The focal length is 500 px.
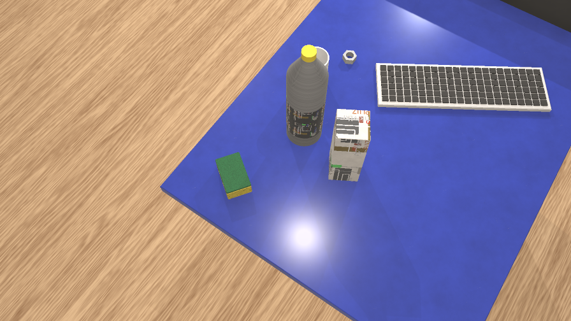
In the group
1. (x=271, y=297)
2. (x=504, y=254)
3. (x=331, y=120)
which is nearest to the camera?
(x=504, y=254)

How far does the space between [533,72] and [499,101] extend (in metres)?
0.14

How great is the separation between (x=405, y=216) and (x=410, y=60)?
1.457 ft

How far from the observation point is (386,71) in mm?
1306

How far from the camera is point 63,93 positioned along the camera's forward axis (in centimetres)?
233.6

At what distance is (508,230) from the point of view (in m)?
1.13

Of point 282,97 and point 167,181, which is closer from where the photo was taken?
point 167,181

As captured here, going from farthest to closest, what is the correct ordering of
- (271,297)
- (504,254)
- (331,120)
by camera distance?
(271,297), (331,120), (504,254)

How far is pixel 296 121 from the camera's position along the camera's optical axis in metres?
1.13

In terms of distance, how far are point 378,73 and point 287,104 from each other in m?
0.32

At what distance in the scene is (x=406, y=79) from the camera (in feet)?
4.23

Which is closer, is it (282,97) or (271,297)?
(282,97)

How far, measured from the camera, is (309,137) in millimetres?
1188

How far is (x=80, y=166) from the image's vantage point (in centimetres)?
216.8

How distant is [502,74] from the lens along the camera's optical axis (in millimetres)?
1296

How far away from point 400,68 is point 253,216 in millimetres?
549

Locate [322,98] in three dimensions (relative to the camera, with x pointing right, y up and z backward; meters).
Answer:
(0.079, 0.132, -1.061)

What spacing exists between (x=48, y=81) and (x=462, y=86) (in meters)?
1.92

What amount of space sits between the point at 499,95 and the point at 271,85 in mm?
581

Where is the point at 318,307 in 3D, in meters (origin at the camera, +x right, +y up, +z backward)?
(0.128, -0.560, -1.904)

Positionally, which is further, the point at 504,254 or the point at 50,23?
the point at 50,23

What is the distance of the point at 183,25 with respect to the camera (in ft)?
8.25

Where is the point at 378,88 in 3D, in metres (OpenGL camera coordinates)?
(0.238, 0.184, -1.282)
